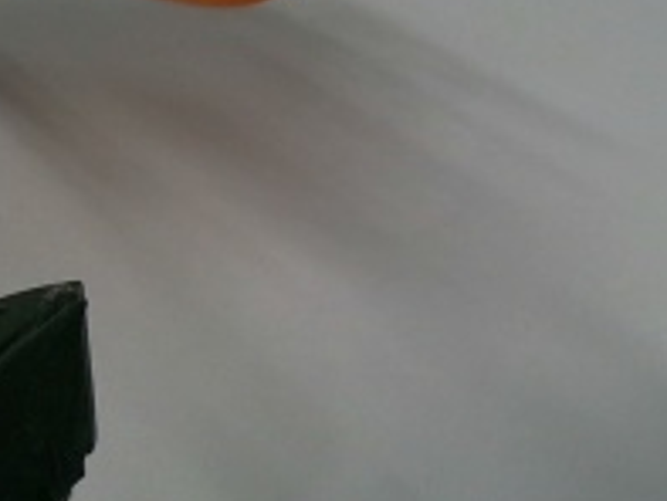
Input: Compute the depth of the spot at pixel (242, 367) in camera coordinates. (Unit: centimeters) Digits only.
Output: 17.9
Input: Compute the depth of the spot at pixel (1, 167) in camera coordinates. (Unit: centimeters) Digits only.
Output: 23.5
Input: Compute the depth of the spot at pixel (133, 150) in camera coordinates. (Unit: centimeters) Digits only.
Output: 23.4
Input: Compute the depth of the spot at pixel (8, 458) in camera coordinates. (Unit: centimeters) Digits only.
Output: 6.8
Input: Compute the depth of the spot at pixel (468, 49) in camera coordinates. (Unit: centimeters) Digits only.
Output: 25.1
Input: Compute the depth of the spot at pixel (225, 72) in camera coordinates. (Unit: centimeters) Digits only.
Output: 25.6
